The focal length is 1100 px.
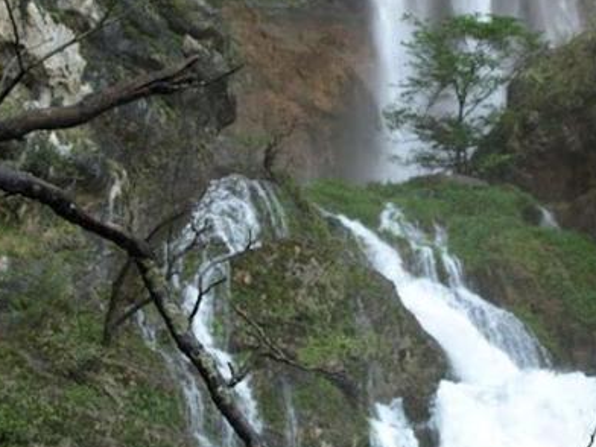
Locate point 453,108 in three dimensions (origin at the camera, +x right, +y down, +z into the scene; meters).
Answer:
(4.50, -3.30, 31.51)

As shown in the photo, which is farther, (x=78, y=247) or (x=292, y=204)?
(x=292, y=204)

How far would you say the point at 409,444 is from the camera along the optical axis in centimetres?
1343

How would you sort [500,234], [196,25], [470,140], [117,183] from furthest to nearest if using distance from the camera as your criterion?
1. [470,140]
2. [500,234]
3. [196,25]
4. [117,183]

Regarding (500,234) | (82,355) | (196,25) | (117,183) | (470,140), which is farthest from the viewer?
(470,140)

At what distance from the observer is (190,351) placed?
9.76 ft

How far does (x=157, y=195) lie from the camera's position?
14.9 metres

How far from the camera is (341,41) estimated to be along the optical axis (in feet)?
110

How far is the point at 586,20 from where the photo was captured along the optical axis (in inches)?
1500

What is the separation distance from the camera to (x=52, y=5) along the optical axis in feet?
47.6

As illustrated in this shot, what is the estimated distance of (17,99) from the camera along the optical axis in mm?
13504

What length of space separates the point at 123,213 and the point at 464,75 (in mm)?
16446

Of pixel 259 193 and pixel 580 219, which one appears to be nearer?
pixel 259 193

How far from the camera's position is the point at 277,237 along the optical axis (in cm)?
1512

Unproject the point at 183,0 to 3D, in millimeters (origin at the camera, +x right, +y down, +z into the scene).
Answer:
(-1667, -3355, 17252)

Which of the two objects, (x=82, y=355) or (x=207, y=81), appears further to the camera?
(x=82, y=355)

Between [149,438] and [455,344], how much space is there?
739cm

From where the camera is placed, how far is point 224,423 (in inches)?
492

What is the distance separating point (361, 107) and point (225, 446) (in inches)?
890

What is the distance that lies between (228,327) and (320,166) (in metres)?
18.9

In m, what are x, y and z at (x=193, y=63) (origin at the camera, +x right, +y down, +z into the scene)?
(-0.27, -0.43, 3.06)

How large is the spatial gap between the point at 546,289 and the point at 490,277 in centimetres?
116

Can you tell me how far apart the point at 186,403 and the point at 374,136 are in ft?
72.4
